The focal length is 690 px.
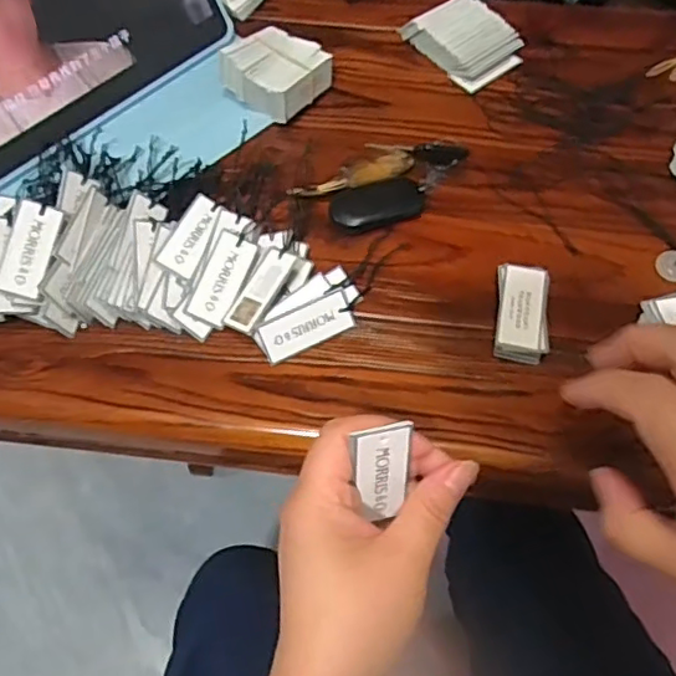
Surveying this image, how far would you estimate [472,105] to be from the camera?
1.743 feet

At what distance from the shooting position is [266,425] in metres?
0.405

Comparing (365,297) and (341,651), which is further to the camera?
(365,297)

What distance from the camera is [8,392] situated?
16.67 inches

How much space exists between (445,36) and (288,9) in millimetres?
147

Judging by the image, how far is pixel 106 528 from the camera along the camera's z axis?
1.139 metres

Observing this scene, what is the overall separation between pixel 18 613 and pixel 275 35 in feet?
3.151

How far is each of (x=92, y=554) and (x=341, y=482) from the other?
0.971 m

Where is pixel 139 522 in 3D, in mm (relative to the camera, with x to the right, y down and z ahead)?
(-326, 303, 1135)

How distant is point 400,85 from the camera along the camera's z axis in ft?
1.800

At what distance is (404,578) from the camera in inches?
10.52

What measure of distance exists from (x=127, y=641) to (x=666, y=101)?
0.969 meters

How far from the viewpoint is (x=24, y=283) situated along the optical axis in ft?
1.350

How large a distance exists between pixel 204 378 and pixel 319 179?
17.8cm

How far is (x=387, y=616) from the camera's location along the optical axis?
10.34 inches

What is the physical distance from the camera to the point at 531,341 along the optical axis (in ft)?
1.316

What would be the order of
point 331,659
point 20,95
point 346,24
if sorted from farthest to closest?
point 346,24, point 20,95, point 331,659

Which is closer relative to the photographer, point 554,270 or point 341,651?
point 341,651

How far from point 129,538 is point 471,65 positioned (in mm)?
911

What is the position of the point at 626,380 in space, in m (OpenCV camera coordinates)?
(0.110, 0.016, 0.263)

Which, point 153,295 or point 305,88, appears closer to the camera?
point 153,295

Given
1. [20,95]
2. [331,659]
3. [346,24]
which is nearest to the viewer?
[331,659]

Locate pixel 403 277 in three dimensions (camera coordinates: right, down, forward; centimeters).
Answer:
(4.2, -3.9, 44.7)
